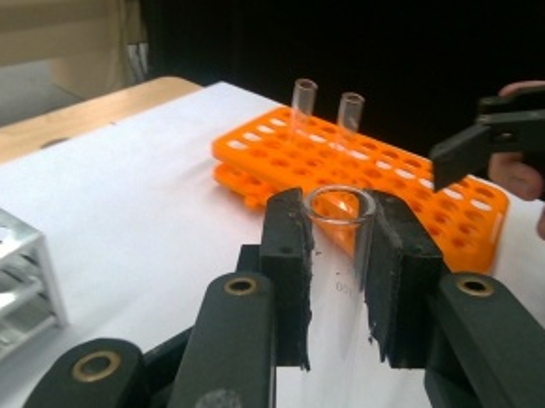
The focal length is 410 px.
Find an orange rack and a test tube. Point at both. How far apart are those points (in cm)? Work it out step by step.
Orange rack: pixel (275, 158), depth ~ 35.1 cm
Test tube: pixel (303, 100), depth ~ 31.4 cm
Offset in the image plane ~ 4.6 cm
Depth offset = 35.1 - 31.4 = 3.7 cm
Straight-line distance = sqrt(offset in the image plane**2 + depth offset**2) = sqrt(4.6**2 + 3.7**2) = 5.9 cm
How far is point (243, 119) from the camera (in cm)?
50.7
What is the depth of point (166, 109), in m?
0.500
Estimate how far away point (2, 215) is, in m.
0.213
